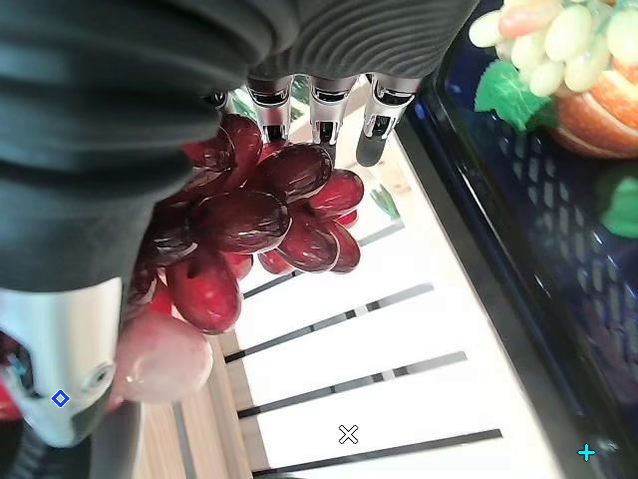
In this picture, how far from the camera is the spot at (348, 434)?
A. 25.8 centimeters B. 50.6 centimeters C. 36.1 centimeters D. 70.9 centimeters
C

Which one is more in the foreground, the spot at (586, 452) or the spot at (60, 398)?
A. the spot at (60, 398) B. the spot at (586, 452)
A

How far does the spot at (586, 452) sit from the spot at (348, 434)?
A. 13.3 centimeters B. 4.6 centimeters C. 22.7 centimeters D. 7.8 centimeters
C

